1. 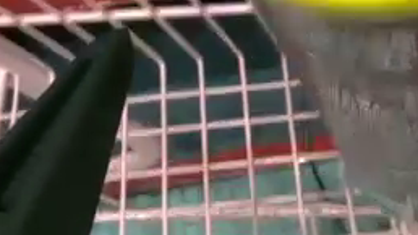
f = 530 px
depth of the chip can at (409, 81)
Its depth is about 8.7cm.
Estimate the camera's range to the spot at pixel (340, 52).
8.3cm from the camera.
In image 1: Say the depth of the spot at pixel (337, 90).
I'd estimate 9.9cm.
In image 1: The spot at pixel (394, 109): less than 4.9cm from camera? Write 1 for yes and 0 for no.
0
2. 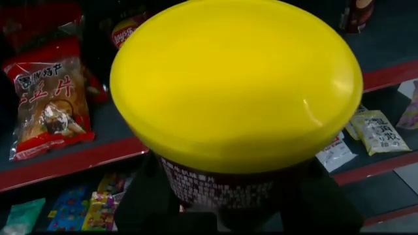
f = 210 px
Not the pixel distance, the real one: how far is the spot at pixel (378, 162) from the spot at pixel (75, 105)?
Roughly 91.1cm in a straight line.
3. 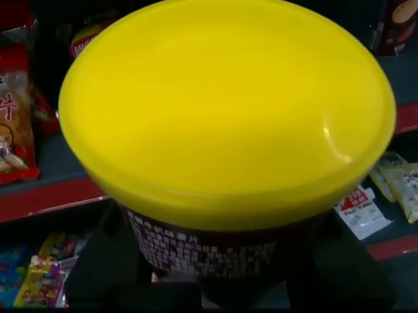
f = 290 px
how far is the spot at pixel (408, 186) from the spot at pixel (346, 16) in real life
I get 47.9cm.
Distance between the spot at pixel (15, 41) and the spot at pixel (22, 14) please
5.5cm
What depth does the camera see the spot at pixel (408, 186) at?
Looks like 79.3cm.
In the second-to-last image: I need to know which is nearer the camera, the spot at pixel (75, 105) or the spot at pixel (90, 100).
The spot at pixel (75, 105) is closest.
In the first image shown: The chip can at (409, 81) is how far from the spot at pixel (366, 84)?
Roughly 0.8cm in a straight line.
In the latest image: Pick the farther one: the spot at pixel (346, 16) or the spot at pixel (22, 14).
The spot at pixel (346, 16) sits farther back.
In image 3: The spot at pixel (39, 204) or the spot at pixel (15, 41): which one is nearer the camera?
It looks like the spot at pixel (39, 204) is nearer.
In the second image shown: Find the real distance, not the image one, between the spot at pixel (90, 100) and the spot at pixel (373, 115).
Around 96.8cm, point to point.
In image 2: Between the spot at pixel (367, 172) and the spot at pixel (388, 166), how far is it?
My estimate is 7.6cm.
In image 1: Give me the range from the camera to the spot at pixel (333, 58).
Around 8.7cm.
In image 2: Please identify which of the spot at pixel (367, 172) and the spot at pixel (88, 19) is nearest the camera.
The spot at pixel (88, 19) is nearer.
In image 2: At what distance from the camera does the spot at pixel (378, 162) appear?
The camera is 71.0cm from the spot at pixel (378, 162).
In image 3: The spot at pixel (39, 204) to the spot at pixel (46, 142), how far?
~14.5cm
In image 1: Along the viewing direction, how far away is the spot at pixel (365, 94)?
Somewhere near 9.5cm.
